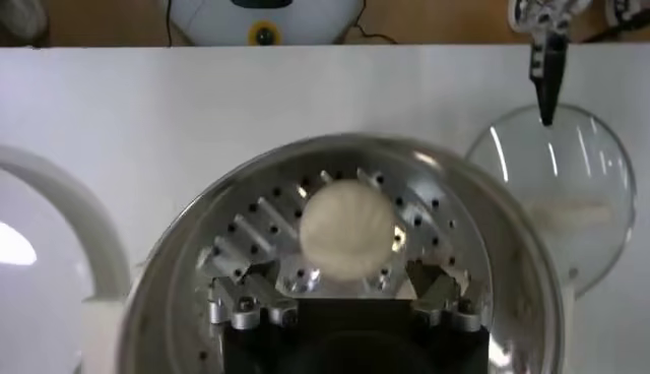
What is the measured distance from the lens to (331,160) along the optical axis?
0.270m

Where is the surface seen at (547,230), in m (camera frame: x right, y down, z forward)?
(0.310, 0.059, 0.467)

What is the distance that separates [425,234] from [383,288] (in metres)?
0.059

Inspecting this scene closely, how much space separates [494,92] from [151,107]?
1.425 feet

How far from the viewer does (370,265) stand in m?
0.248

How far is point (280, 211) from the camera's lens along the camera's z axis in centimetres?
26.8

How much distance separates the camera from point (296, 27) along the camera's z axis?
876 mm

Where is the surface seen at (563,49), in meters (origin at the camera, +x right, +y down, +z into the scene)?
(0.163, -0.097, 0.229)

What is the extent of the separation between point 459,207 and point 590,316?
395 millimetres

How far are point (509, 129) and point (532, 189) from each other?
0.302 feet

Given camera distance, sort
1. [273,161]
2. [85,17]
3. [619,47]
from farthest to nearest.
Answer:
[85,17]
[619,47]
[273,161]

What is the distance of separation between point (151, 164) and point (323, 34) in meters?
0.681

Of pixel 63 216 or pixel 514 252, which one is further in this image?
pixel 63 216

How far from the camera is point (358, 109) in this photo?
16.57 inches

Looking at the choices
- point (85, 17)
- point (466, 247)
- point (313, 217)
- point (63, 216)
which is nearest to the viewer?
point (313, 217)

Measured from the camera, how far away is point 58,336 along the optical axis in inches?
15.06

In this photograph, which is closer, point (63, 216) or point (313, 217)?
point (313, 217)

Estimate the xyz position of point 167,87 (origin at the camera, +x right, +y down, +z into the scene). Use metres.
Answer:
(-0.188, -0.117, 0.384)

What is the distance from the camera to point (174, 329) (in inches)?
9.54

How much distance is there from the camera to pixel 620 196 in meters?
0.482

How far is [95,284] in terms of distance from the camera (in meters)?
0.374

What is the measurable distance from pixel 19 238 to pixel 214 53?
0.987ft

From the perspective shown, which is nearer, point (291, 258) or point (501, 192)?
point (501, 192)
